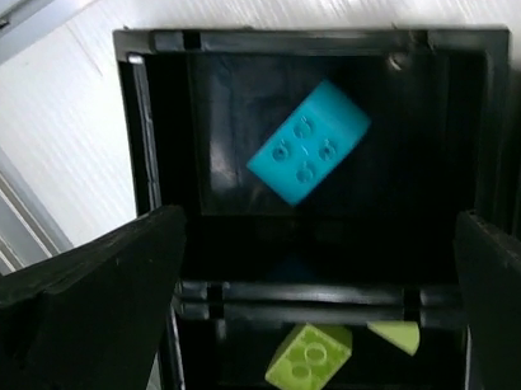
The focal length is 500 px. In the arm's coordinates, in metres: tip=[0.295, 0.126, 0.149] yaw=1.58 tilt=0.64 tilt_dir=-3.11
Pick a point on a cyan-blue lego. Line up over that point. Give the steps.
Cyan-blue lego: pixel (327, 126)
Where the gripper would land: (328, 152)
Error right in the picture ≈ 0.000 m
Error up in the picture ≈ 0.012 m
Picture right, in the arm's axes = (cos(yaw), sin(yaw)) = (cos(1.58), sin(1.58)) = (-0.009, 1.000)
Picture up, in the arm's axes = (-sin(yaw), cos(yaw)) = (-1.000, -0.009)
Move = error right × picture right + error up × picture up = 0.000 × (-0.009, 1.000) + 0.012 × (-1.000, -0.009) = (-0.012, 0.000) m
Goal = tip + move = (0.295, 0.126) + (-0.012, 0.000) = (0.283, 0.126) m
Distance to move = √((-0.012)² + 0.000²) = 0.012 m
Lined up before the move (within 0.02 m)? 0.012 < 0.02, so yes
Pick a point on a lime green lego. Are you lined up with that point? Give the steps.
Lime green lego: pixel (313, 352)
Where the gripper would land: (328, 152)
Error right in the picture ≈ -0.009 m
Error up in the picture ≈ -0.126 m
Picture right, in the arm's axes = (cos(yaw), sin(yaw)) = (cos(1.58), sin(1.58)) = (-0.009, 1.000)
Picture up, in the arm's axes = (-sin(yaw), cos(yaw)) = (-1.000, -0.009)
Move = error right × picture right + error up × picture up = -0.009 × (-0.009, 1.000) + (-0.126) × (-1.000, -0.009) = (0.126, -0.008) m
Goal = tip + move = (0.295, 0.126) + (0.126, -0.008) = (0.421, 0.118) m
Distance to move = √(0.126² + (-0.008)²) = 0.126 m
Lined up (within 0.02 m)? 0.126 ≥ 0.02, so no
